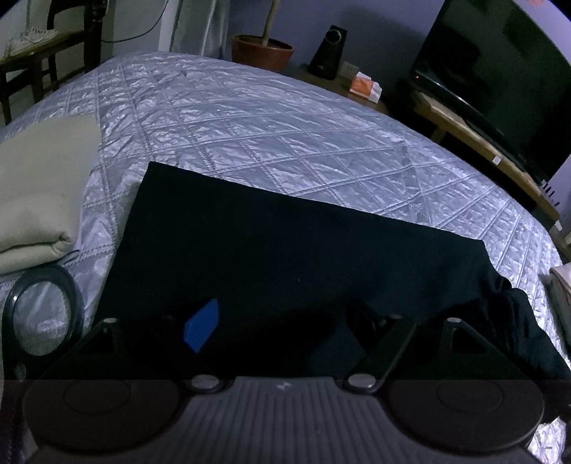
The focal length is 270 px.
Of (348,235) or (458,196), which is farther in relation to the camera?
(458,196)

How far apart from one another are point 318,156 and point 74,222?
260mm

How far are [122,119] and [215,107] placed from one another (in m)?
0.126

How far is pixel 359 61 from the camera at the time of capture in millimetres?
1008

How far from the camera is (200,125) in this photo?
0.280m

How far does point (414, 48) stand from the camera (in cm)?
87.3

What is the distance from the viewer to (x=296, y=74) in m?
0.925

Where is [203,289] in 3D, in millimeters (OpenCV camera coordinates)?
(-51, 28, 165)

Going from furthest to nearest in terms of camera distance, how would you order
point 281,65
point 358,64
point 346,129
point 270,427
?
point 358,64 → point 281,65 → point 346,129 → point 270,427

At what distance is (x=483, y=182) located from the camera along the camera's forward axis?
0.459m

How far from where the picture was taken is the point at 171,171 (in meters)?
0.207

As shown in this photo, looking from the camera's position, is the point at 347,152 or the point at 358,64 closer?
the point at 347,152

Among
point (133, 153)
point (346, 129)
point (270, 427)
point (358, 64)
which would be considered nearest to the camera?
point (270, 427)

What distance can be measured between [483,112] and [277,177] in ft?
3.738

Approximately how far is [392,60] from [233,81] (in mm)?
1024

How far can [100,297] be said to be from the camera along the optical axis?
5.44 inches

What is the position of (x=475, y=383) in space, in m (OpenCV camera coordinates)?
(0.049, 0.035, 0.048)

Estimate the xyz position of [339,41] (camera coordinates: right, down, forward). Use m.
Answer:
(0.229, -0.811, 0.809)

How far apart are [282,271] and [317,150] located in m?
0.184

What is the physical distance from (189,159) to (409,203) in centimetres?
25.5

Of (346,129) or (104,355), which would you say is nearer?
(104,355)

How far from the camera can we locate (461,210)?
0.342 metres

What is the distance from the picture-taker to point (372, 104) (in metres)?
0.902
